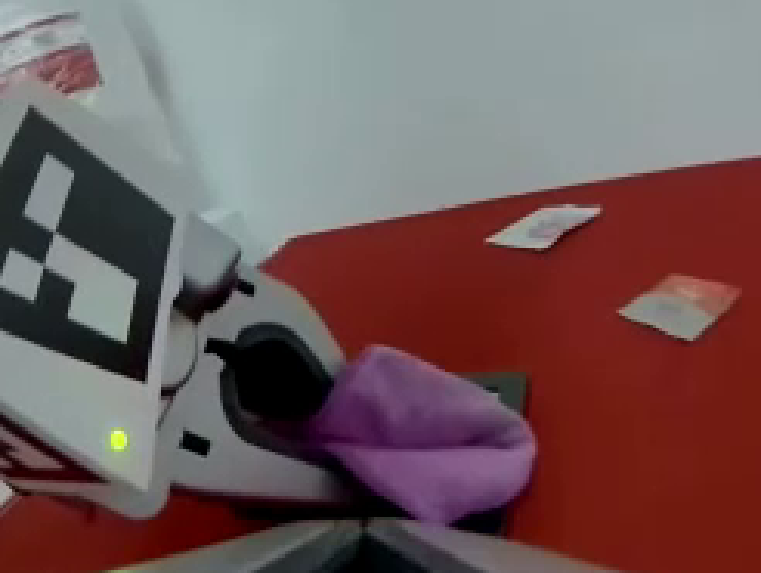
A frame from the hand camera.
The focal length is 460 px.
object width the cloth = 6.0 centimetres.
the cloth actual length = 8.8 centimetres.
